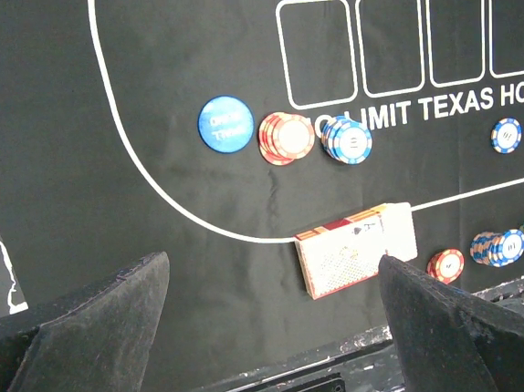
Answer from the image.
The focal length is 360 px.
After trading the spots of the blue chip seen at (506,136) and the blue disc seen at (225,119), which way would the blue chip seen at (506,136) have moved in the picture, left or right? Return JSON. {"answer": "left"}
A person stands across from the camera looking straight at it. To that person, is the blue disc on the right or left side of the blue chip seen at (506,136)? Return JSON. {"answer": "right"}
